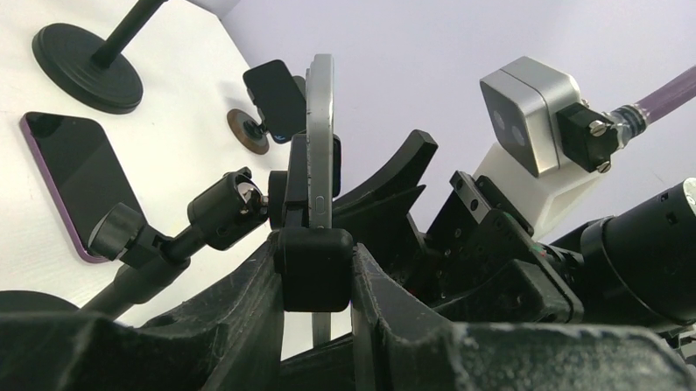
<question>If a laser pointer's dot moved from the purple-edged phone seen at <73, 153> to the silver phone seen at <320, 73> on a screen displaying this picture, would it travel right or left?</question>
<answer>right</answer>
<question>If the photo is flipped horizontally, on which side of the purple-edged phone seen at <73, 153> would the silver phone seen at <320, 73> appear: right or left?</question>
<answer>left</answer>
